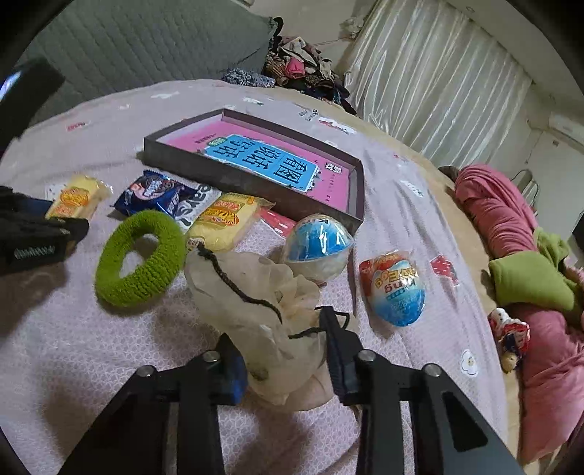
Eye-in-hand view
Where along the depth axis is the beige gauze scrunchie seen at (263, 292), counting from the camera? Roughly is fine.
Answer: About 10 centimetres.
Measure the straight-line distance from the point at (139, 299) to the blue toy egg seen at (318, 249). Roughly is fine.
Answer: Straight line: 11 centimetres.
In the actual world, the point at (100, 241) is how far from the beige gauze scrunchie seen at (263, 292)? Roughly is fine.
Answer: approx 15 centimetres
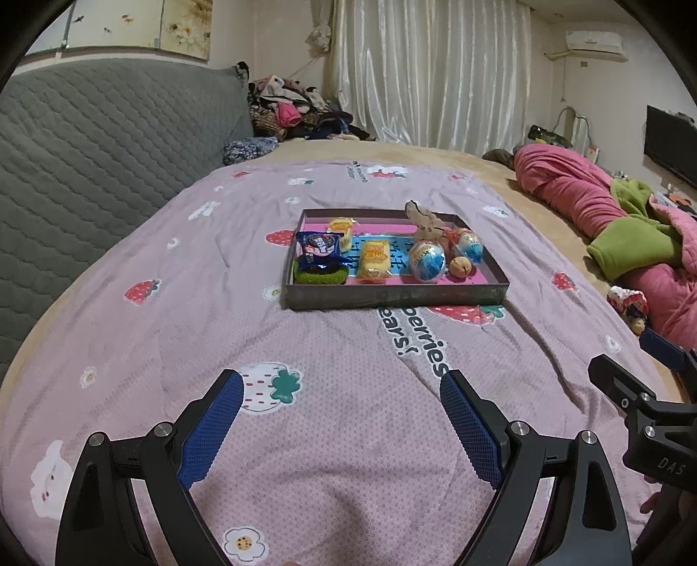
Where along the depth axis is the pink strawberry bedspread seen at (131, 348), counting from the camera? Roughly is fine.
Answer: About 24 centimetres.
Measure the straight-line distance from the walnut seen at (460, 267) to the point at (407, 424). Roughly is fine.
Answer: Straight line: 25 centimetres.
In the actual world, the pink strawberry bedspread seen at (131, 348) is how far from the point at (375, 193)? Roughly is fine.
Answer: approx 58 centimetres
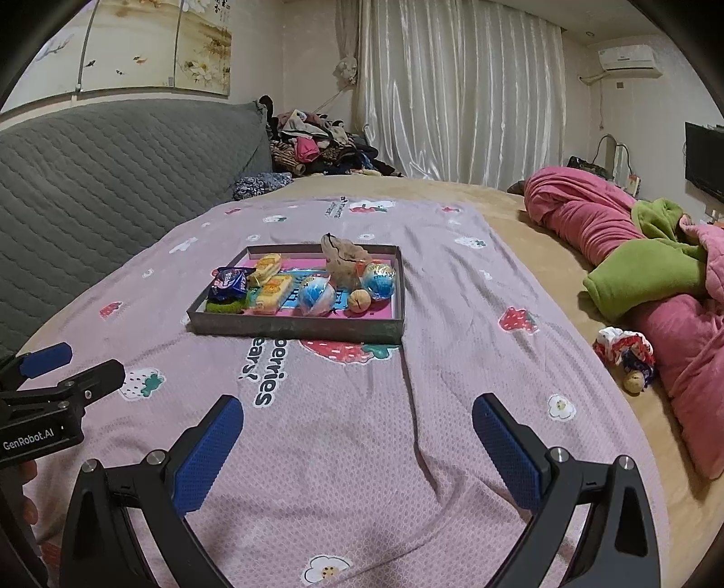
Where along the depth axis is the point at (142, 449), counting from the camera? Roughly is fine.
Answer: About 18 centimetres.
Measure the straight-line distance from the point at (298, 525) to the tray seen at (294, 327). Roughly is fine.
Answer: Straight line: 23 centimetres.
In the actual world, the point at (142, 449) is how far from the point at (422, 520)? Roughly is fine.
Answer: approx 26 centimetres
